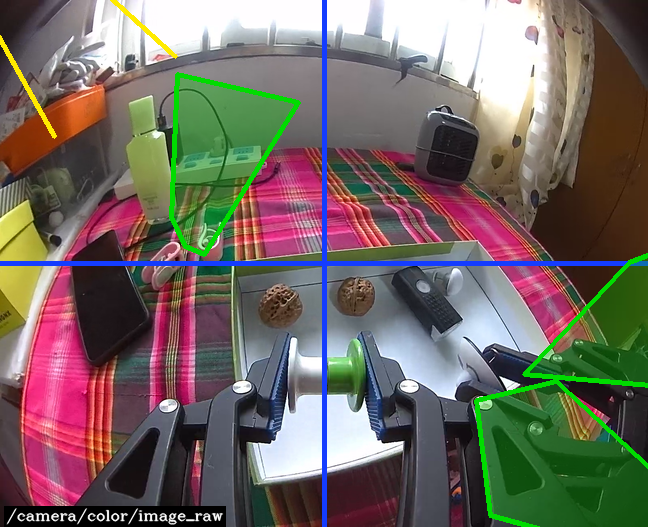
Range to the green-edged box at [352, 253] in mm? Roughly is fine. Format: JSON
{"answer_mm": 196}
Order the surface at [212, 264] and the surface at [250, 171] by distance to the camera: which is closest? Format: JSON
{"answer": "surface at [212, 264]"}
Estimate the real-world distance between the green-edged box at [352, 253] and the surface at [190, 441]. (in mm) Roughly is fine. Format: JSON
{"answer_mm": 167}
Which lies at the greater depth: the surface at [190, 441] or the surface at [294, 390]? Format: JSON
{"answer": "surface at [294, 390]"}
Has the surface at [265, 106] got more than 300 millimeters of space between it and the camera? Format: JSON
{"answer": true}
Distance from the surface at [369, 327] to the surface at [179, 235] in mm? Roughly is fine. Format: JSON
{"answer_mm": 219}
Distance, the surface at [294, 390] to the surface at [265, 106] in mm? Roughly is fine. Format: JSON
{"answer_mm": 535}
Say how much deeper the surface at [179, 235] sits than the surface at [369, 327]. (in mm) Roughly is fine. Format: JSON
{"answer_mm": 54}
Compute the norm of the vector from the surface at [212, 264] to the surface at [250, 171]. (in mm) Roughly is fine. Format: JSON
{"answer_mm": 189}
